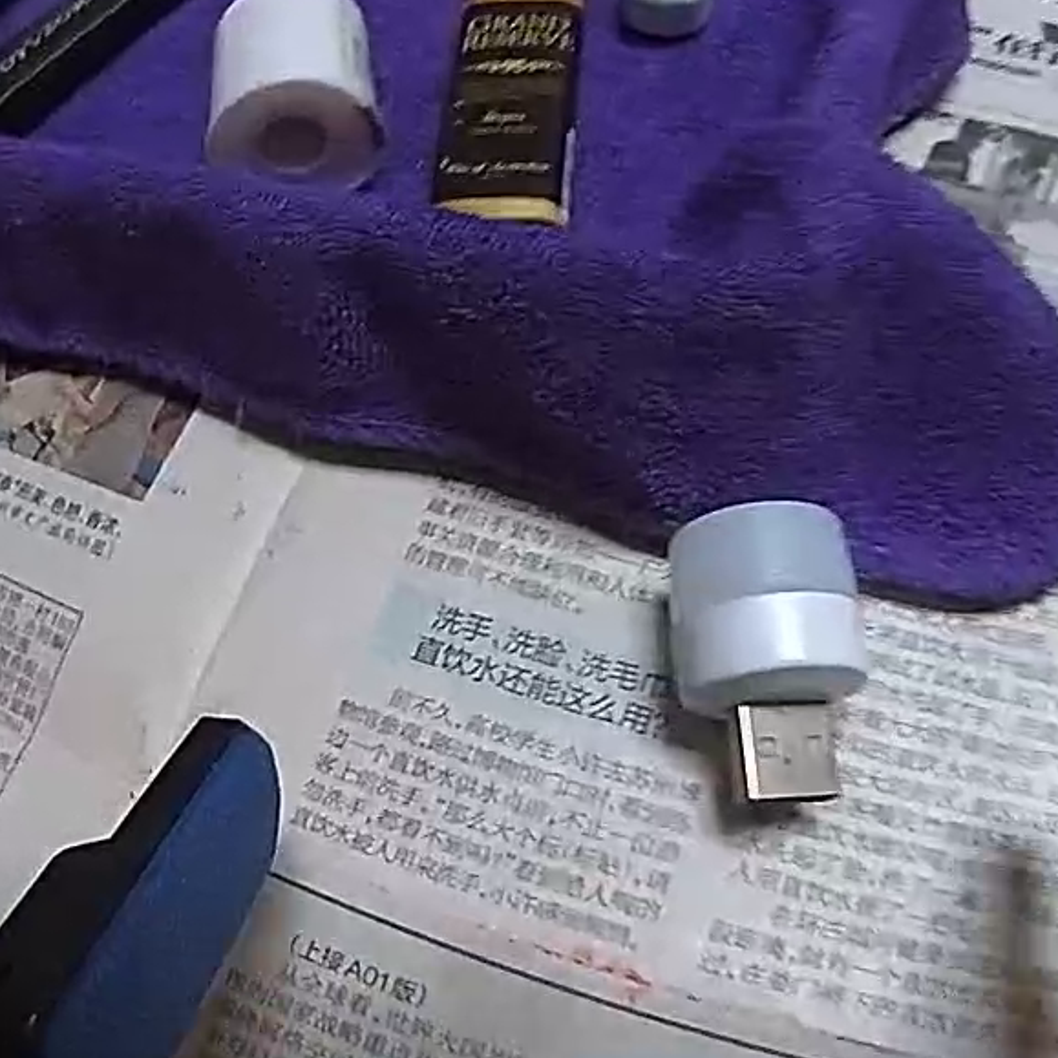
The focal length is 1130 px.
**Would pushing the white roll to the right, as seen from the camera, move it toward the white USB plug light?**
Yes

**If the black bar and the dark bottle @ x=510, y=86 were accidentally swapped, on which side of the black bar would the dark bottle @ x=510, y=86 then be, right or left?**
Left

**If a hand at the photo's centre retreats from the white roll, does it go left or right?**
Right

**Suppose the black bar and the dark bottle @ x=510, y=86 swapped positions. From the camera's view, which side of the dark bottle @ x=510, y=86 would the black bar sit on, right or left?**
Right

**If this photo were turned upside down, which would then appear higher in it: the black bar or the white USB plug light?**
The white USB plug light

